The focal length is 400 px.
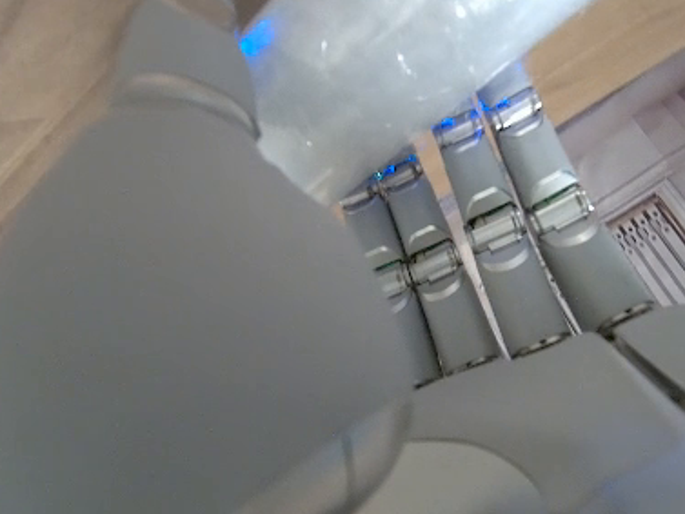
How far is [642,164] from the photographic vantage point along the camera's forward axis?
364 millimetres

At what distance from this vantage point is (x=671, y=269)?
13.40 inches

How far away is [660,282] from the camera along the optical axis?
344mm

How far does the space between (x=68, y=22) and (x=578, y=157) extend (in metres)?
0.422

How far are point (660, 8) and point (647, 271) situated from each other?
0.215 meters

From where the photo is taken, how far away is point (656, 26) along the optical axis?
0.301 m

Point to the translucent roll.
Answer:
(424,9)

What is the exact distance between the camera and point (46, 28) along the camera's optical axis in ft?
0.620

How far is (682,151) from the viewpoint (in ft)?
1.133

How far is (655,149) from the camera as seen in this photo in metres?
0.359

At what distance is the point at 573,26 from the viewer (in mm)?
270

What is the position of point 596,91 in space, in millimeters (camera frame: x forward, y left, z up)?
(365, -255, 152)

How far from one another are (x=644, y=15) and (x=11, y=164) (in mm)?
429

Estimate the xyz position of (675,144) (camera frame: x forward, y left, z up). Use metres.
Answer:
(0.349, -0.331, 0.104)
